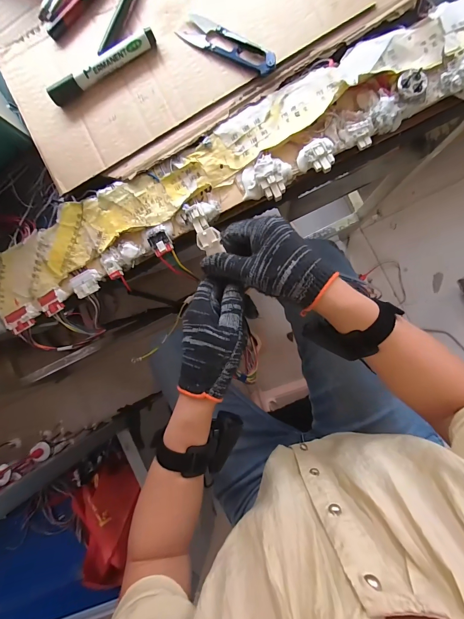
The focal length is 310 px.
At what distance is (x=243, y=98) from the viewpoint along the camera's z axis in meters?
0.325

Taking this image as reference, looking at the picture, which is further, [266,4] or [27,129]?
[27,129]

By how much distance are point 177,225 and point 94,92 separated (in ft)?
0.601

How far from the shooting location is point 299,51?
0.317 m

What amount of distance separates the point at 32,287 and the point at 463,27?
0.526 m

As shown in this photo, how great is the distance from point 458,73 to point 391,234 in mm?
808

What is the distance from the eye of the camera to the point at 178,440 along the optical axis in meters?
0.313

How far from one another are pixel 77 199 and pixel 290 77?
0.265 m

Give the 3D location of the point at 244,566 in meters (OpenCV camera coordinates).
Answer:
(0.010, 0.217, 0.259)

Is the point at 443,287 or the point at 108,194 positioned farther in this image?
the point at 443,287

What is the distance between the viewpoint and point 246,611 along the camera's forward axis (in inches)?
8.72

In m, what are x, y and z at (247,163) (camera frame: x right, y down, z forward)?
(0.017, -0.154, 0.324)

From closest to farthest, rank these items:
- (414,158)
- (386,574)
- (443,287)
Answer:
(386,574), (414,158), (443,287)

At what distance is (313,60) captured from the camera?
12.43 inches

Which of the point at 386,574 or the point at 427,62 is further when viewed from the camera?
the point at 427,62

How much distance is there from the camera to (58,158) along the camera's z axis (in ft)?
1.147

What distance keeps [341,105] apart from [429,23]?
4.19 inches

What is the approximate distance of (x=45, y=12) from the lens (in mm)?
355

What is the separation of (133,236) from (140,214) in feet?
0.084

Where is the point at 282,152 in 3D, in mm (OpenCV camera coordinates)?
(53, -164, 320)

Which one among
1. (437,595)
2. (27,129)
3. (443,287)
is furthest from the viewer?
(443,287)

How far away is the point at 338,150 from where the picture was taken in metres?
0.317

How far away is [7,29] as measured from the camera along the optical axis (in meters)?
0.371
